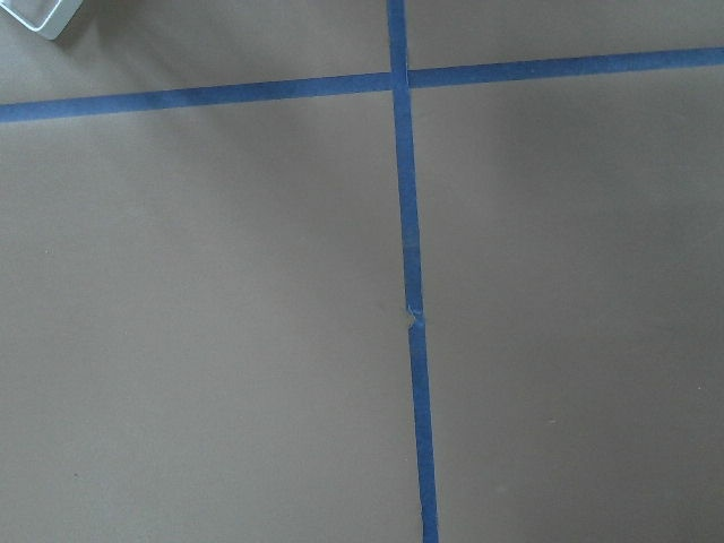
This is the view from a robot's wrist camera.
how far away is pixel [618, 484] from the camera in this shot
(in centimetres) About 31.7 centimeters from the camera.
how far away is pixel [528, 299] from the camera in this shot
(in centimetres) About 30.5 centimeters from the camera.
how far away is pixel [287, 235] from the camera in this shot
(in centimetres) About 30.2 centimeters from the camera.
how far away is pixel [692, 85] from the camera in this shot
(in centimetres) About 29.0 centimeters from the camera.
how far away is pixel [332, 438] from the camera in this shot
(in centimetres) About 31.5 centimeters from the camera.
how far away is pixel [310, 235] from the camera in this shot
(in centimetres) About 30.2 centimeters from the camera.
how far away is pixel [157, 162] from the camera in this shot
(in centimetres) Roughly 29.8 centimeters.
